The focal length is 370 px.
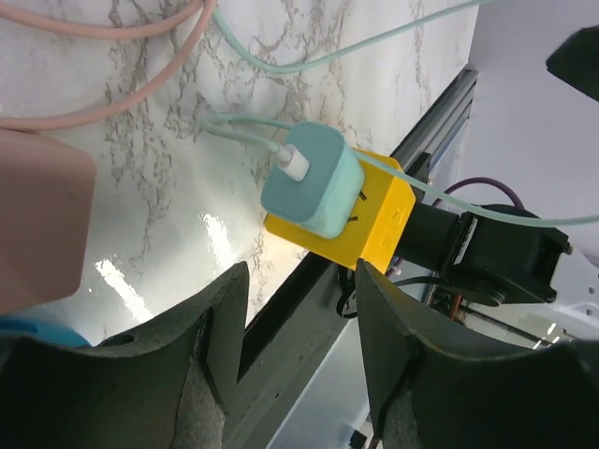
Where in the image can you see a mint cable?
[321, 61]

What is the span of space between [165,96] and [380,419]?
12.3 centimetres

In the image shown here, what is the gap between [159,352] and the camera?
0.064 metres

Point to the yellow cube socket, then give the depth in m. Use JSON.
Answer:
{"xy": [380, 220], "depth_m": 0.185}

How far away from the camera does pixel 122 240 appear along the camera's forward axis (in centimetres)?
13.2

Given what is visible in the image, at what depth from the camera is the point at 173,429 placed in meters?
0.070

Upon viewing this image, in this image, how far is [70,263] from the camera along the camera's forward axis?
91 millimetres

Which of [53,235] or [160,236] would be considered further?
[160,236]

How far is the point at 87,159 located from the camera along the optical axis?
0.293ft

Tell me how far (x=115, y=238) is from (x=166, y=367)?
8.2cm

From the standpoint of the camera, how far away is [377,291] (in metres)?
0.109

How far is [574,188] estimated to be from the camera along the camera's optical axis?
1.880ft

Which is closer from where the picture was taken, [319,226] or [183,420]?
[183,420]

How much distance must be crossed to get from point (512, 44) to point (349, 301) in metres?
0.423

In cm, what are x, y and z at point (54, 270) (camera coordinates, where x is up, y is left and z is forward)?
(-1.1, 6.1, 8.8)

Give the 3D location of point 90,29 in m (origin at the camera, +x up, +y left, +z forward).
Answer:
(0.054, 0.059, 0.100)

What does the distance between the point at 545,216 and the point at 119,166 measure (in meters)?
0.699

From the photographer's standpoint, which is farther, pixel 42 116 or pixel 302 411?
pixel 302 411

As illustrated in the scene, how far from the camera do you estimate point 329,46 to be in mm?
199
